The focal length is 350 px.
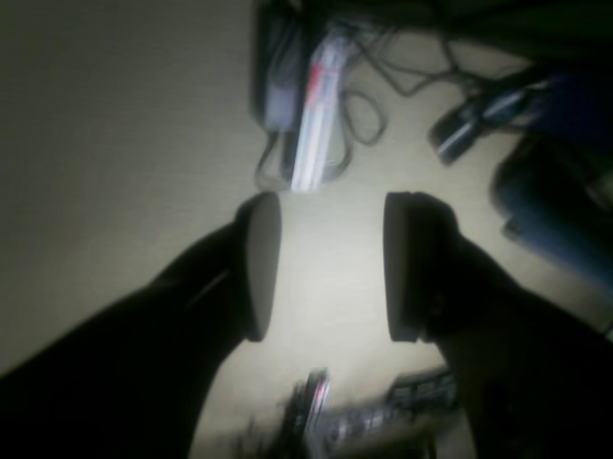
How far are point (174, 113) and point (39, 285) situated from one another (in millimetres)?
489

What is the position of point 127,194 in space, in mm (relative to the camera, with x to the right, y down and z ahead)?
(-365, -71, 756)

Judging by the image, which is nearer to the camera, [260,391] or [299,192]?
[299,192]

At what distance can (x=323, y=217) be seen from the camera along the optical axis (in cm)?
88.8

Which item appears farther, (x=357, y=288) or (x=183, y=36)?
(x=357, y=288)

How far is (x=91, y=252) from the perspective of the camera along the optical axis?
2.635ft

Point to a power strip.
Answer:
[317,108]

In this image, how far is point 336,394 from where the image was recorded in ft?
4.384

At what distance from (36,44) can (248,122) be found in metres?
0.351

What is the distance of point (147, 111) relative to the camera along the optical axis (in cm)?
68.7

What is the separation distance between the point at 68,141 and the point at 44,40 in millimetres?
166

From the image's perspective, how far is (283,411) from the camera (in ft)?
4.276

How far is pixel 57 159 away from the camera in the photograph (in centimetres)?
69.0

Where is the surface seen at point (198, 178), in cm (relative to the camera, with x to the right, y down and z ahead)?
(-23.0, -11.0, 77.7)

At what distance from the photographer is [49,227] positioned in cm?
75.0

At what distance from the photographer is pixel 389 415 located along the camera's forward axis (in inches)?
60.63

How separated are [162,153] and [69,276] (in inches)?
14.09
